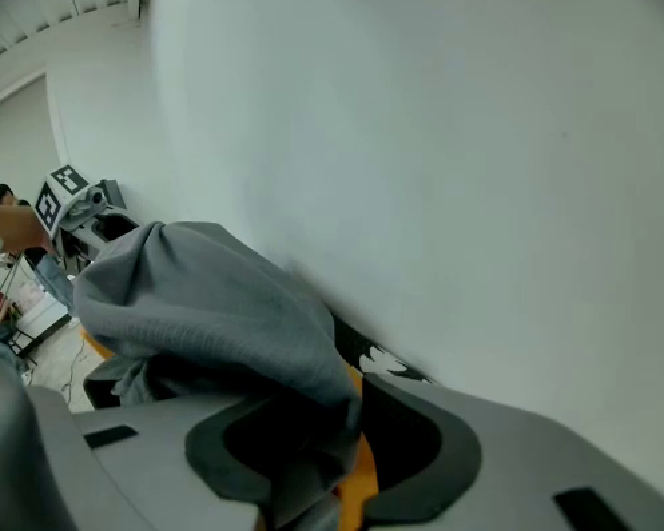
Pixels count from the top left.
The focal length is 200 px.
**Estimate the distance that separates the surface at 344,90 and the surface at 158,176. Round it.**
227 cm

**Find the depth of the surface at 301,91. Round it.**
26 cm

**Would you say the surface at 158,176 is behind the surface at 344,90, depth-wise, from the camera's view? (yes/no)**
Yes

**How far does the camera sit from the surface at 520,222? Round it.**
15 cm

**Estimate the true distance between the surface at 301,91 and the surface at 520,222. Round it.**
34 cm

